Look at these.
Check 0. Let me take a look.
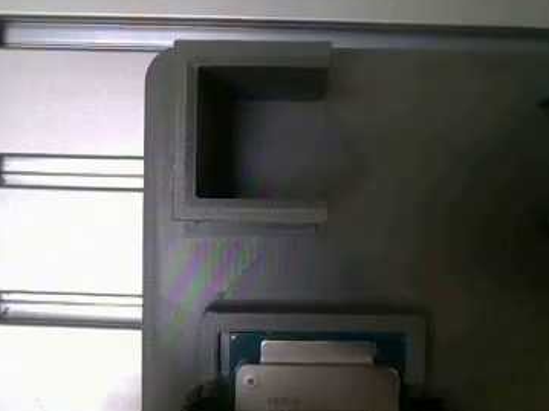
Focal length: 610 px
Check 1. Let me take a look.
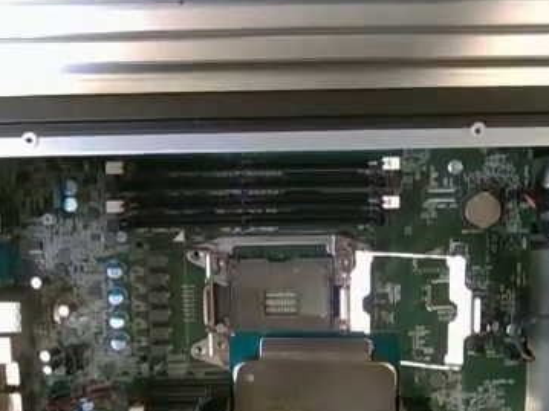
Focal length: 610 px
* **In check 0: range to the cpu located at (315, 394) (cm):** 15.0
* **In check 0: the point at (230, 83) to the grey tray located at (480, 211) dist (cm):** 7.6
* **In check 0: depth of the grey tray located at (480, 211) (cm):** 16.5
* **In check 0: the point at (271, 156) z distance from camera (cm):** 16.5
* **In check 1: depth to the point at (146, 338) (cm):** 34.2
